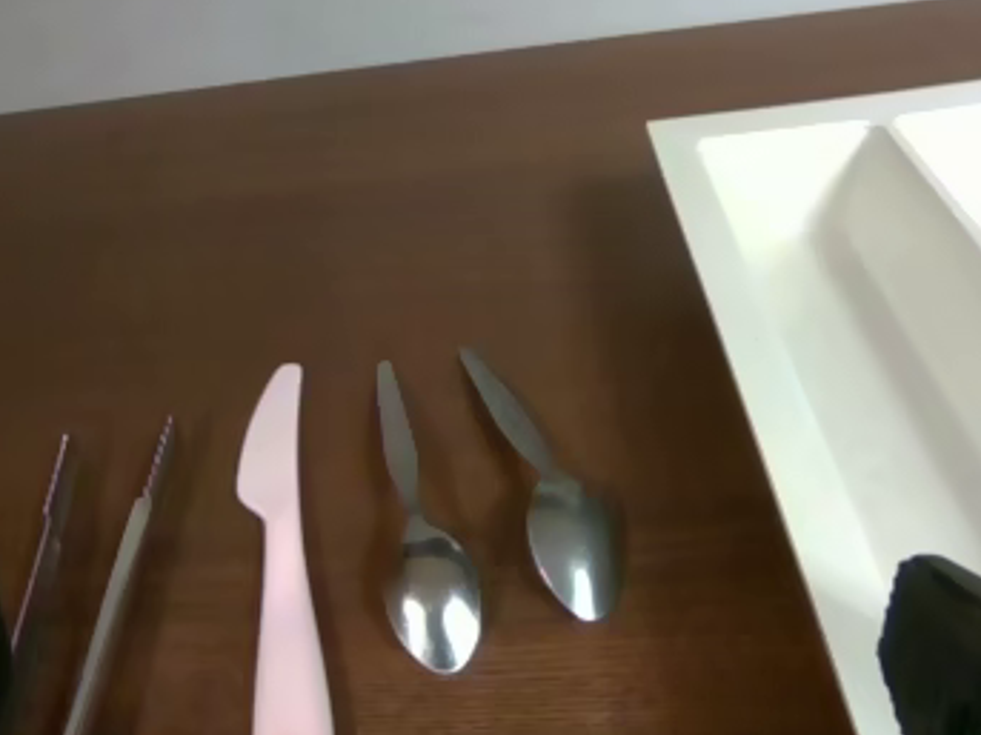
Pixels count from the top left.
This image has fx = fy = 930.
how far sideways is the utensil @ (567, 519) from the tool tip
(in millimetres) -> right by 36
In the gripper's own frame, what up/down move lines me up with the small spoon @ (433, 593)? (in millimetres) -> down by 127
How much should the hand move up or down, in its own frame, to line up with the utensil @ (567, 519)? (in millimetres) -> down by 117
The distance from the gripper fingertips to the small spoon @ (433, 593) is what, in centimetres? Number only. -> 18.3
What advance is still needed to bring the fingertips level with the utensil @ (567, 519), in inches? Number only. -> 6.0
